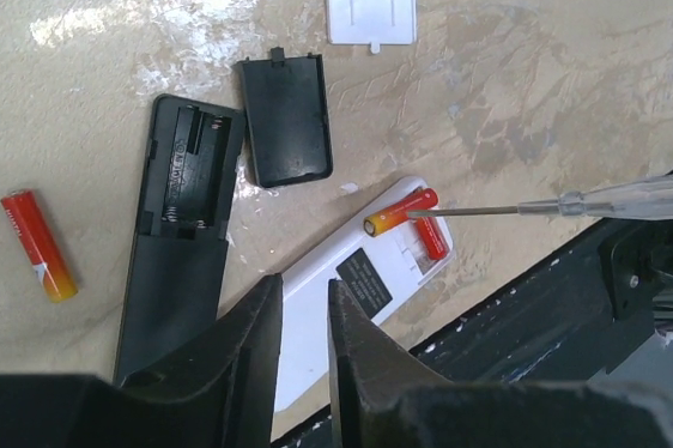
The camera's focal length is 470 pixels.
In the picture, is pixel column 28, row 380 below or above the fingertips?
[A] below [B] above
A
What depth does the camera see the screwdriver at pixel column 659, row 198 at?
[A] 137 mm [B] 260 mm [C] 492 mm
A
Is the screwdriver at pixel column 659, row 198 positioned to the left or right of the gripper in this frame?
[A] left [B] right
B
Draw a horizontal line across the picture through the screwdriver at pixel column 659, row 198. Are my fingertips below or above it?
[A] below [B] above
A
